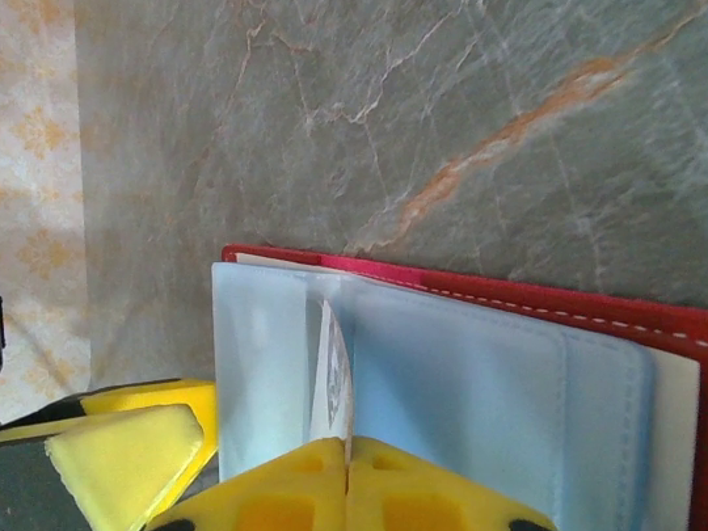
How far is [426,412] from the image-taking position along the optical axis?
0.338ft

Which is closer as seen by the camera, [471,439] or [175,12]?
[471,439]

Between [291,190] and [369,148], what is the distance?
0.04 m

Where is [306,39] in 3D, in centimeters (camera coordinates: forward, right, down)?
(14.4, -1.3, -6.3)

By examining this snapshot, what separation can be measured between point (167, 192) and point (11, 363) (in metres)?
0.46

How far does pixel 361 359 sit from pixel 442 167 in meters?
0.05

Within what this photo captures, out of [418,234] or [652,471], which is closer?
[652,471]

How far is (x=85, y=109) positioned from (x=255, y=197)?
414 millimetres

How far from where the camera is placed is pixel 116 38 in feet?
1.19

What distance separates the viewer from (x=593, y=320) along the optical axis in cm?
7.6

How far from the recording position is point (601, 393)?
0.07 metres

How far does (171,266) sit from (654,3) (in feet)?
0.81

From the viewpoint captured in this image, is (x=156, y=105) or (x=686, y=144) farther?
(x=156, y=105)

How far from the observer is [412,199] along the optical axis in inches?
4.34

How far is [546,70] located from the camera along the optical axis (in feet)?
0.27

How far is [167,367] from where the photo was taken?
0.932ft

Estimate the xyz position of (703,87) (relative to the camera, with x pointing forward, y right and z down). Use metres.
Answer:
(0.064, 0.044, -0.022)

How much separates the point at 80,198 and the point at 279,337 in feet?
1.88

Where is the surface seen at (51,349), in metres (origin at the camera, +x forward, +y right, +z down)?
(0.601, -0.360, 0.100)

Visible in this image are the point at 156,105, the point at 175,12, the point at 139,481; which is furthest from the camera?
the point at 156,105

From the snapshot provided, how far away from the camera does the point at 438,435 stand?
10.1 cm

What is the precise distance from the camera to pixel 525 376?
0.272 ft

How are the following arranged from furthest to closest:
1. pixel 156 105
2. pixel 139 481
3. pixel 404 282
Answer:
pixel 156 105 → pixel 139 481 → pixel 404 282
